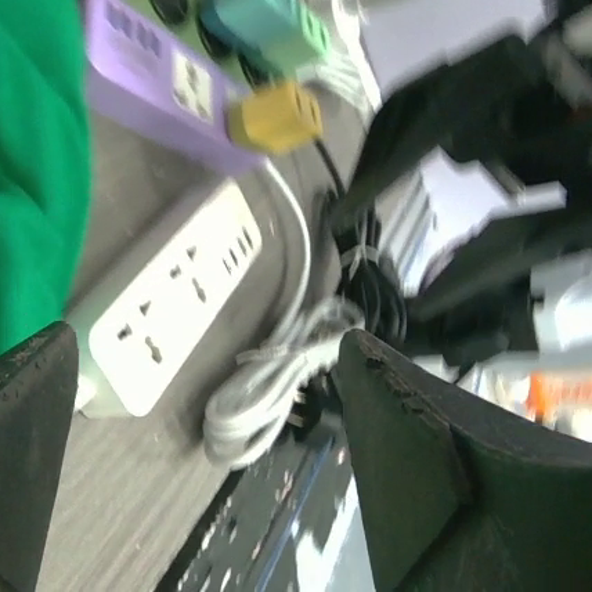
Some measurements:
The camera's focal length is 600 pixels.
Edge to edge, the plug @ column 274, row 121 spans 5.7 cm.
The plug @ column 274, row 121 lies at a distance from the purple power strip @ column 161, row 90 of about 6.8 cm.
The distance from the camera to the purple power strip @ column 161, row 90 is 32.1 cm.
